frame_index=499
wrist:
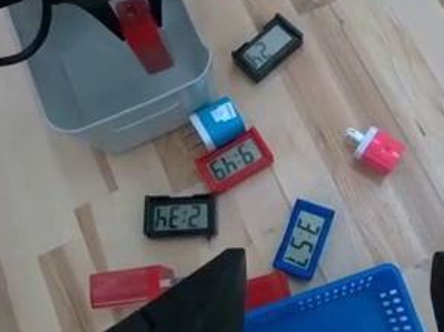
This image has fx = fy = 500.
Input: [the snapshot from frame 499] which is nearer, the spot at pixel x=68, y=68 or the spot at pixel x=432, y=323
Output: The spot at pixel x=432, y=323.
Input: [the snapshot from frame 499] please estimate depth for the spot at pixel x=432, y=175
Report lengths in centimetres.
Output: 42.9cm.
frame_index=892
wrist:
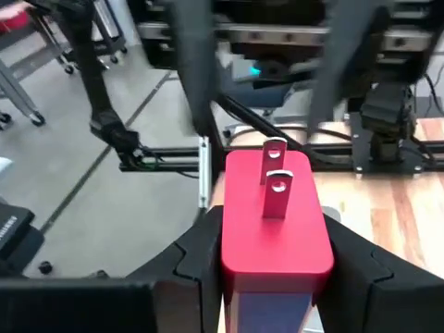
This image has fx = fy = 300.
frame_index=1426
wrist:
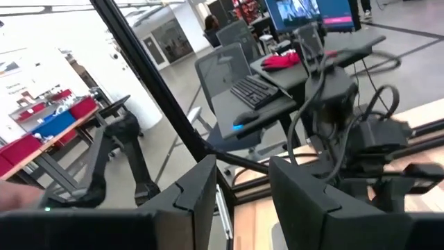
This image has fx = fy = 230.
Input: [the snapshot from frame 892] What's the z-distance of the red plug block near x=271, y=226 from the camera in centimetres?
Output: 7.8cm.
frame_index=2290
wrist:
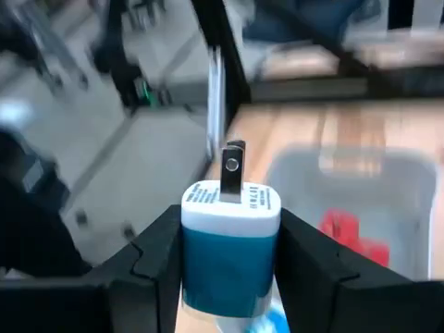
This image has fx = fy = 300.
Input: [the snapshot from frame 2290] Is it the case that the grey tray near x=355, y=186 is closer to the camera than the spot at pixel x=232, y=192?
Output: No.
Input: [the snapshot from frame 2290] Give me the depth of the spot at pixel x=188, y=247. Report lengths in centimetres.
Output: 8.6cm.
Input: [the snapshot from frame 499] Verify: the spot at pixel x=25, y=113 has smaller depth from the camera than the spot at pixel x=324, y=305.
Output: No.
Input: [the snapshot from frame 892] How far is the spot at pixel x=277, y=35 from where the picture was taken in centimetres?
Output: 18.0cm.
